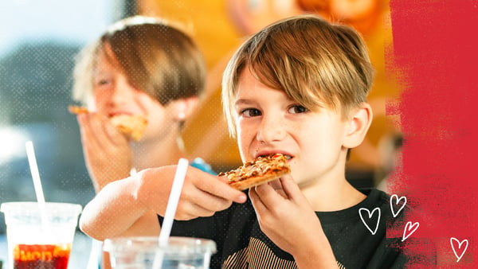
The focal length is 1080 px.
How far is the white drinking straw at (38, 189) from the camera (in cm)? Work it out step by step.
Edges: (28, 140), (47, 228)
Actual size ≈ 9.3 cm
Size in the image = √((47 − 28)² + (228 − 140)²) = 90 px
Depth = focal length × actual size ÷ size in the image = 1080 × 9.3 ÷ 90 = 111.6 cm
